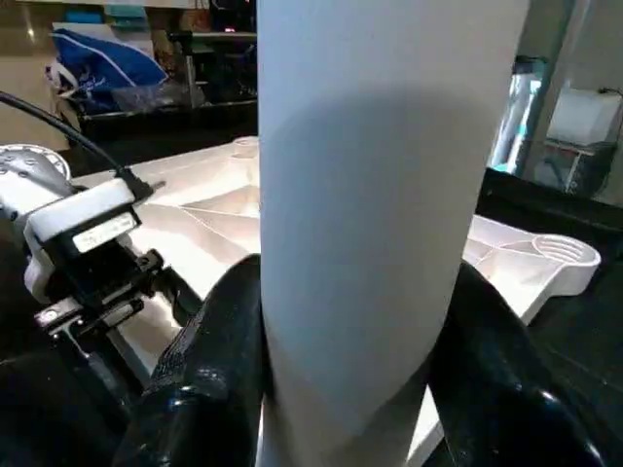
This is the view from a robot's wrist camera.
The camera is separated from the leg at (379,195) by 0.052 m.
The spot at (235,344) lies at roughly 0.063 m from the camera.
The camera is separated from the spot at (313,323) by 0.063 m.
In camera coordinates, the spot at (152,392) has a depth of 0.054 m.
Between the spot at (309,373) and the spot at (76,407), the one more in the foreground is the spot at (309,373).
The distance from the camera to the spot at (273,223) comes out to 0.062 m.
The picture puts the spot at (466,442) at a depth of 0.062 m.
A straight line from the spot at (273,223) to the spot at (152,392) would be 0.030 m long.
